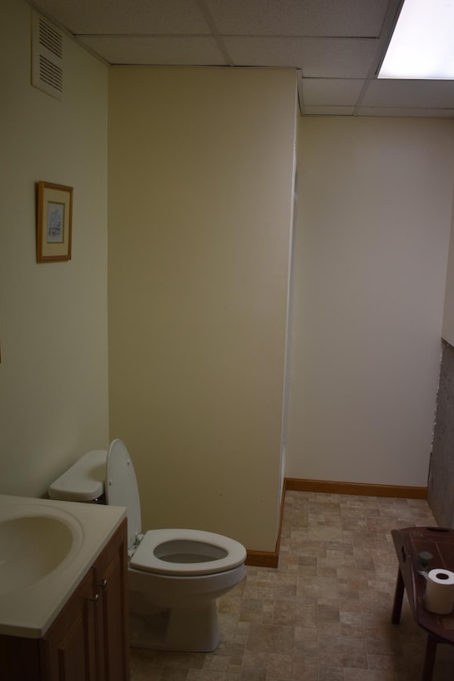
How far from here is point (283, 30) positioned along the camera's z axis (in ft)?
7.56

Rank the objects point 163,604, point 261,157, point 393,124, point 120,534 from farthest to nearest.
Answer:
point 393,124, point 261,157, point 163,604, point 120,534

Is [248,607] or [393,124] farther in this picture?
[393,124]

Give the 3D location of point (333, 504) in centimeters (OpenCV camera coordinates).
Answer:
(70, 108, 399)

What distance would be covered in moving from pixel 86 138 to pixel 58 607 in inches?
78.9

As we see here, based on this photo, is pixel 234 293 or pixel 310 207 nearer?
pixel 234 293

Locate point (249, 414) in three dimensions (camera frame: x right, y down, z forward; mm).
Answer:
(114, 382, 3139)

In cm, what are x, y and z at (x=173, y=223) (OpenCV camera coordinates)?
(-26, -57, 303)

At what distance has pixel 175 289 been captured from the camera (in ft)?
10.1

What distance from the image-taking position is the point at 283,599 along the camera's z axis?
294 cm

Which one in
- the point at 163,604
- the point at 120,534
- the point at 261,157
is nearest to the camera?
the point at 120,534

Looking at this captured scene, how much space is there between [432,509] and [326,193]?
6.99 feet

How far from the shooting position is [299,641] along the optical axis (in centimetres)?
264

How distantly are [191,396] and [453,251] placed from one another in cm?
182

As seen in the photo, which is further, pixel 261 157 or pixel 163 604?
pixel 261 157

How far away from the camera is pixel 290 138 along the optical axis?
292 centimetres

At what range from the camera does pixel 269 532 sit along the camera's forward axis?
10.6 feet

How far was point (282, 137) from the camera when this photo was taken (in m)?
2.92

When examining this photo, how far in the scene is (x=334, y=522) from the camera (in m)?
3.73

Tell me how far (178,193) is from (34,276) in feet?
3.27

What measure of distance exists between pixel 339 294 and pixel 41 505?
251cm

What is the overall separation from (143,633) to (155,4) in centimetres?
247

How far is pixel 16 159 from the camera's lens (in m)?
2.11
